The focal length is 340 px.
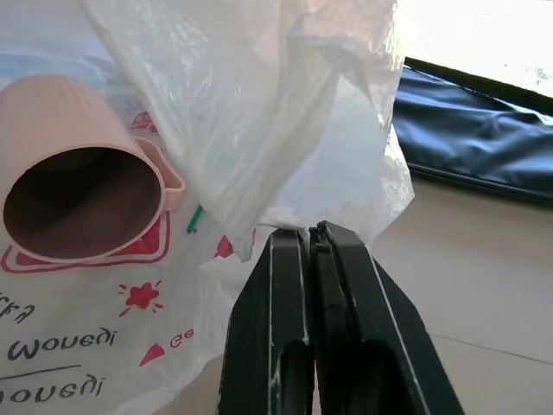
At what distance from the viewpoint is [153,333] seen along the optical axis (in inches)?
7.39

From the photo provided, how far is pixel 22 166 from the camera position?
0.154 metres

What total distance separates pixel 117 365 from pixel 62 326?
39 millimetres

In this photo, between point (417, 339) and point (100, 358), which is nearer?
point (417, 339)

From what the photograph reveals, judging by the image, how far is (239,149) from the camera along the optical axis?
0.104 meters

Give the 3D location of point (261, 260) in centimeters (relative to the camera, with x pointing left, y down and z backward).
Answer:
(0.2, 1.1, -7.4)

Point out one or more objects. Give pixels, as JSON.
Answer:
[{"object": "cup", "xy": [82, 177]}]

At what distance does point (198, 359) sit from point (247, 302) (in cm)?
13.5

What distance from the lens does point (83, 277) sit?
200 millimetres

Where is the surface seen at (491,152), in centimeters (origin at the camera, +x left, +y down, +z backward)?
(-20.3, -5.2, -31.3)

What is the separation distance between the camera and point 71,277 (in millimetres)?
199

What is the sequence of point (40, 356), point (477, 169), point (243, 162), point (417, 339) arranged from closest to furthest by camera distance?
point (417, 339) < point (243, 162) < point (40, 356) < point (477, 169)

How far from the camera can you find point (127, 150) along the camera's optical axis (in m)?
0.178

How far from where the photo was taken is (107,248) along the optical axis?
0.202m

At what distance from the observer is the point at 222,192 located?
3.97 inches

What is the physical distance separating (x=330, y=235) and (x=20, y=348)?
0.593ft

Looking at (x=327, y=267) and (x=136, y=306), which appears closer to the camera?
(x=327, y=267)

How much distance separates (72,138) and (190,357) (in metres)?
0.127
